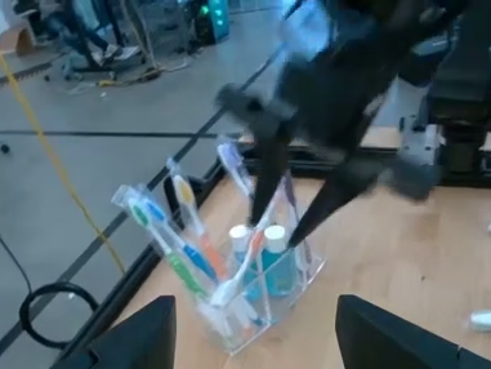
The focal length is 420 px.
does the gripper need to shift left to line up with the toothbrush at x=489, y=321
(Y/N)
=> N
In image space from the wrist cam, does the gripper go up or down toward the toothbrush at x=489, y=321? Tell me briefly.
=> Shift down, then it points at the toothbrush at x=489, y=321.
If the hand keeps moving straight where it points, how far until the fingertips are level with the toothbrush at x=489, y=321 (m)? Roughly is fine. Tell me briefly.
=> 0.26 m along the approach axis.
